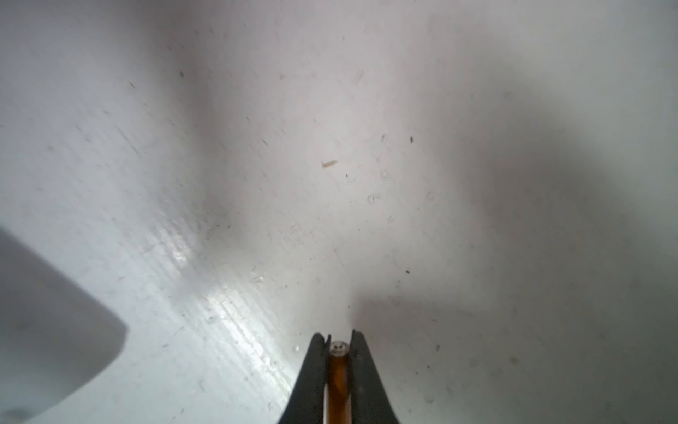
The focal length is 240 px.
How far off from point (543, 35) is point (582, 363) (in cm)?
17.3

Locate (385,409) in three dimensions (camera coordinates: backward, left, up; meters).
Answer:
(-0.060, -0.012, -0.047)

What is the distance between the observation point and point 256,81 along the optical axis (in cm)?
12.7

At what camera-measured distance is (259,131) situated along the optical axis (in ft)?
0.41

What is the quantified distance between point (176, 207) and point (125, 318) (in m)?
0.06

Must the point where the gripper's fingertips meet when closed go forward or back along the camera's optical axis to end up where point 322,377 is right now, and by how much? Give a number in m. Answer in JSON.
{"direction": "back", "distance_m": 0.023}

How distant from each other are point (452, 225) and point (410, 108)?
64 millimetres

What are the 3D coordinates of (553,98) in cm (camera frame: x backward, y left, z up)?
(-13.6, -12.3, 5.9)

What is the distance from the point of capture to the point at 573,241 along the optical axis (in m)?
0.13

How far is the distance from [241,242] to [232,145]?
4.8 cm

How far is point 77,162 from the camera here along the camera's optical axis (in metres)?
0.12

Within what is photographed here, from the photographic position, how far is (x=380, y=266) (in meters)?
0.12

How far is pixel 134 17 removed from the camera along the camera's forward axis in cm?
12.6

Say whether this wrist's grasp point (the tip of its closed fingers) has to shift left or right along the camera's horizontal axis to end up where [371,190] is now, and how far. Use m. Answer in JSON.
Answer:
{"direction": "right", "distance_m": 0.019}

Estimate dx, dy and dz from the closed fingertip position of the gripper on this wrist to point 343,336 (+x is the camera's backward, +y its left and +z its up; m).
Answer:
(-0.028, -0.004, -0.011)

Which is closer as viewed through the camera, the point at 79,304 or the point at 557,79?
the point at 79,304

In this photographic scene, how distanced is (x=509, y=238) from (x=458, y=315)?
0.159 ft

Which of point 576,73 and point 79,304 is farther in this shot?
point 576,73

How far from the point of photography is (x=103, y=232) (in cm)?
11.9

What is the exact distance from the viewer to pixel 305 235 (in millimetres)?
124

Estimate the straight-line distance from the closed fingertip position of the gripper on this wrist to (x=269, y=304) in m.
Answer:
0.04

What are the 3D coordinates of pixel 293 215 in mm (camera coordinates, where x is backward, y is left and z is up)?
(-124, 23, -3)

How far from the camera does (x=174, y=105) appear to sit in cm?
12.4

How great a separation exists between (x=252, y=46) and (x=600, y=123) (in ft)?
0.66
